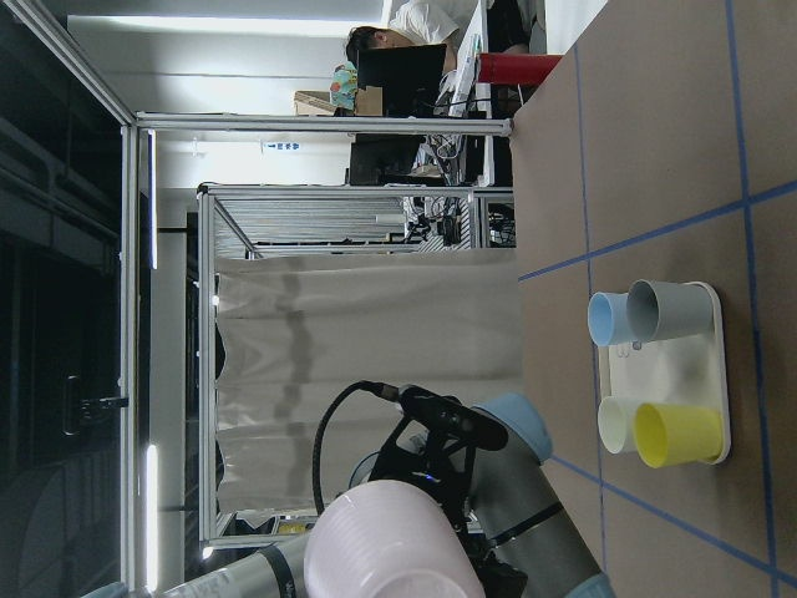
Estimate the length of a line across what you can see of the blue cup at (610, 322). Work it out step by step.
Real span ≈ 7.0 cm
Endpoints: (606, 293), (614, 344)
Span in the image = sqrt((614 - 606)^2 + (344 - 293)^2) = 52 px
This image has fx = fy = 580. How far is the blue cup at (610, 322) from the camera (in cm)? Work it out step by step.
Depth = focal length * real span / span in the image = 580 * 7.0 / 52 = 78.1 cm
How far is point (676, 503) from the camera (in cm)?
77.5
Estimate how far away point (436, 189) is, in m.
2.123
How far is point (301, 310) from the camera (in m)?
1.934
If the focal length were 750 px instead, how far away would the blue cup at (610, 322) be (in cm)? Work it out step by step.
Depth = focal length * real span / span in the image = 750 * 7.0 / 52 = 101.0 cm
